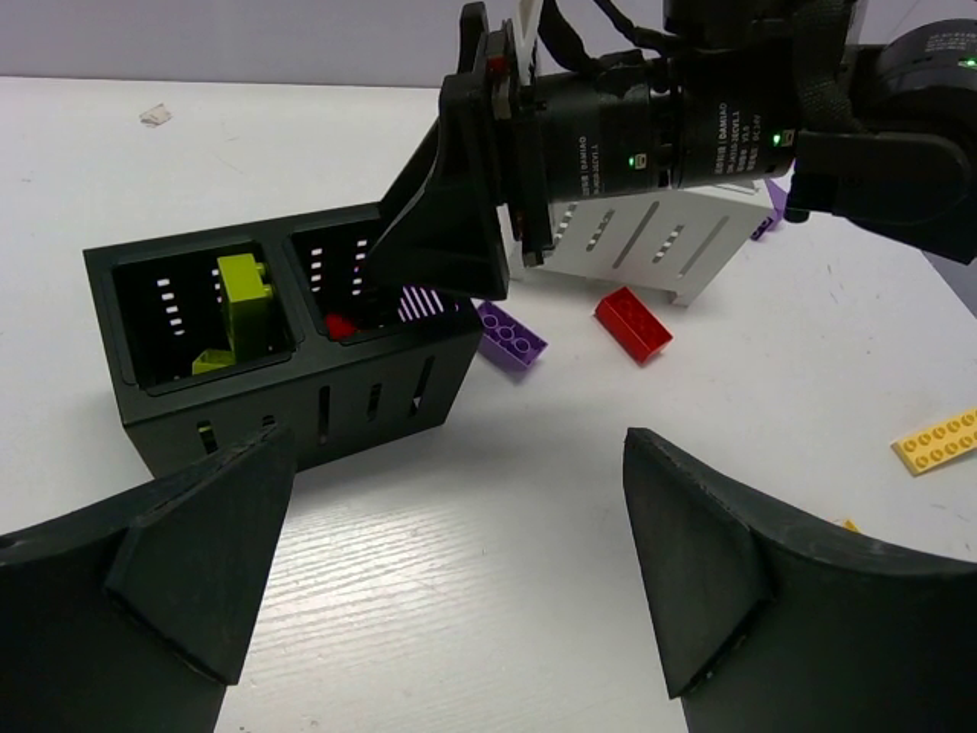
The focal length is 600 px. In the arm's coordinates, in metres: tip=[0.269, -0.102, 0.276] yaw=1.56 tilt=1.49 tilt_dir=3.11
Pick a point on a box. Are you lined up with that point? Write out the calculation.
Box: at (367, 405)
Going straight down, the gripper lands at: (358, 638)
Error right in the picture ≈ -0.015 m
Error up in the picture ≈ 0.117 m
Picture right, in the arm's axes = (cos(yaw), sin(yaw)) = (cos(1.56), sin(1.56)) = (0.011, 1.000)
Picture up, in the arm's axes = (-sin(yaw), cos(yaw)) = (-1.000, 0.011)
Move = error right × picture right + error up × picture up = -0.015 × (0.011, 1.000) + 0.117 × (-1.000, 0.011) = (-0.117, -0.014) m
New position = tip + move = (0.269, -0.102) + (-0.117, -0.014) = (0.152, -0.116) m
Length of the move = √((-0.117)² + (-0.014)²) = 0.118 m
Lined up (within 0.02 m)? 0.118 ≥ 0.02, so no
